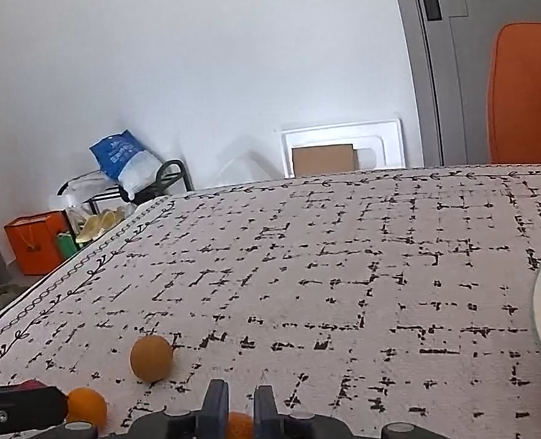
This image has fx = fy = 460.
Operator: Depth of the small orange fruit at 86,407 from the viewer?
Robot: Measured from the camera, the small orange fruit at 86,407 is 8.2 in away.
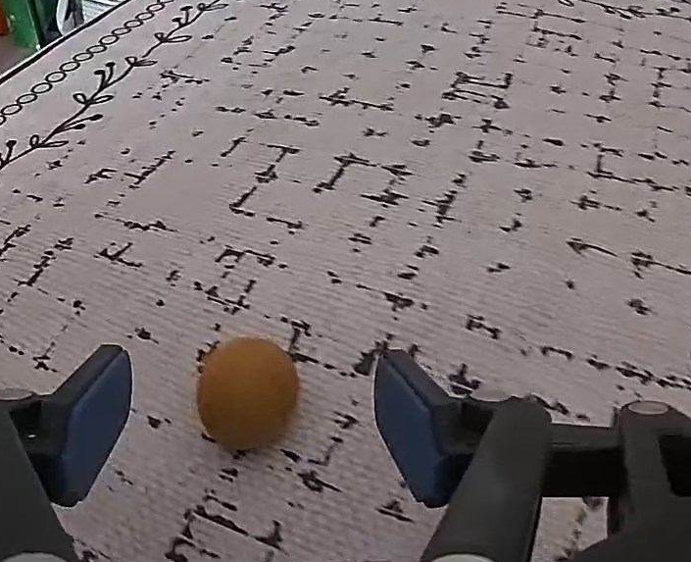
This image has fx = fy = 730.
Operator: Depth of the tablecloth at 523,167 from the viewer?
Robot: Measured from the camera, the tablecloth at 523,167 is 10.2 in away.
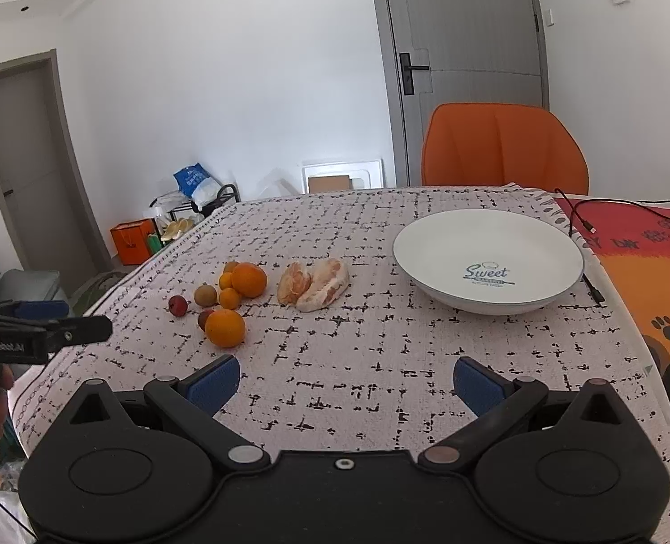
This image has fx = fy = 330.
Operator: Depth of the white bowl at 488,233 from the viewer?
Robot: Measured from the camera, the white bowl at 488,233 is 15.1 in away.
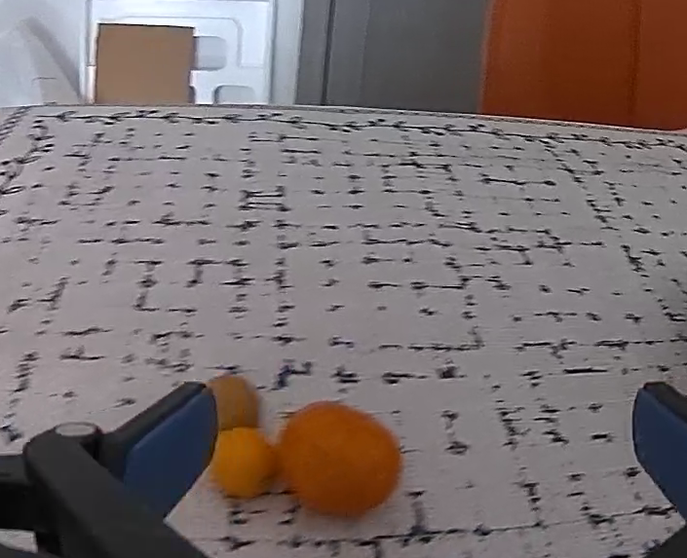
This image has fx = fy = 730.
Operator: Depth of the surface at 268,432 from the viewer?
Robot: Measured from the camera, the surface at 268,432 is 11.0 in away.
